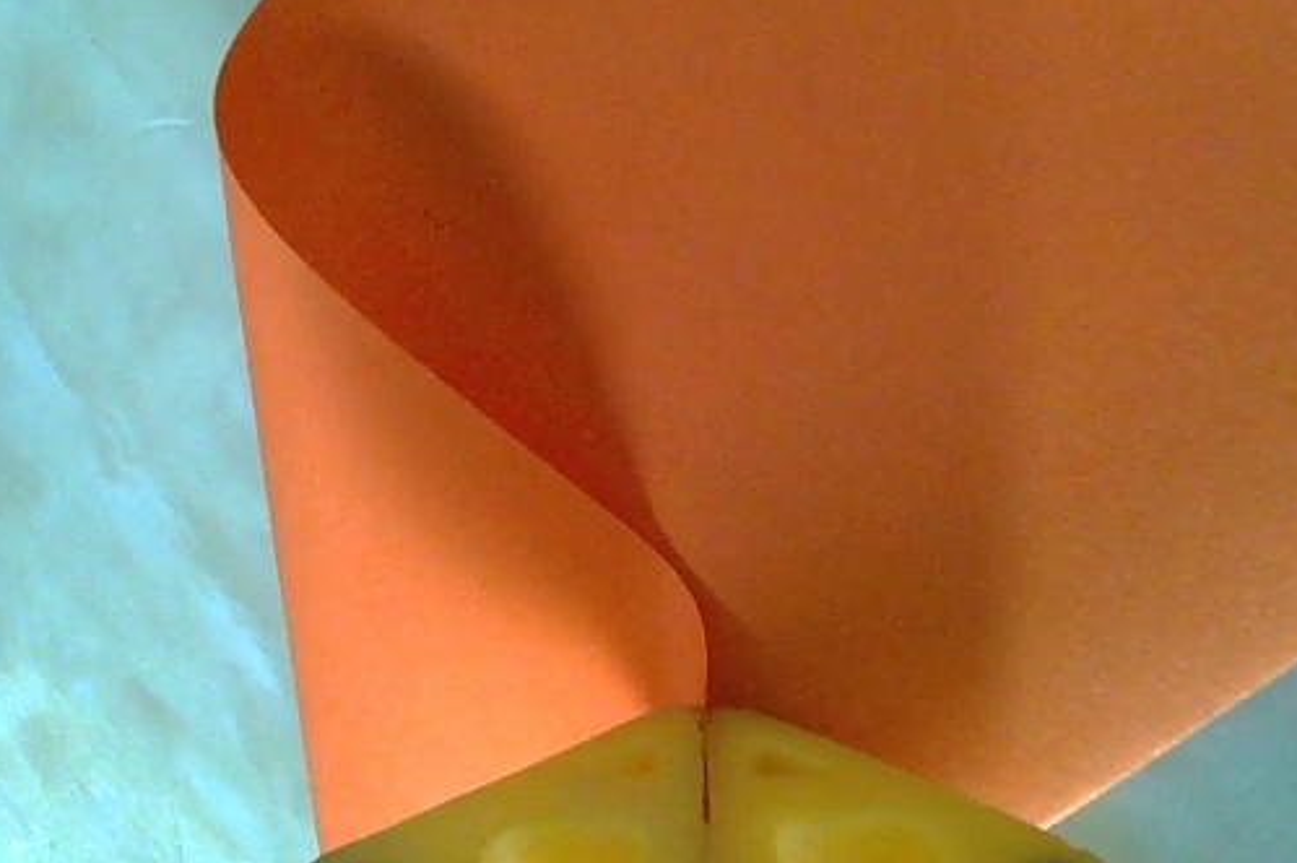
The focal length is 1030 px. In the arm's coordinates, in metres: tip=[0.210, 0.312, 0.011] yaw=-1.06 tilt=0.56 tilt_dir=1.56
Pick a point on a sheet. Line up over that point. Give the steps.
Sheet: at (955, 185)
Spot straight below the gripper: (712, 752)
Error right in the picture ≈ 0.021 m
Error up in the picture ≈ 0.052 m
Picture right, in the arm's axes = (cos(yaw), sin(yaw)) = (cos(-1.06), sin(-1.06)) = (0.489, -0.872)
Picture up, in the arm's axes = (-sin(yaw), cos(yaw)) = (0.872, 0.489)
Move = error right × picture right + error up × picture up = 0.021 × (0.489, -0.872) + 0.052 × (0.872, 0.489) = (0.056, 0.007) m
Target = tip + move = (0.210, 0.312) + (0.056, 0.007) = (0.266, 0.319) m
Length of the move = √(0.056² + 0.007²) = 0.056 m
Lined up to begin with (within 0.02 m)? 0.056 ≥ 0.02, so no
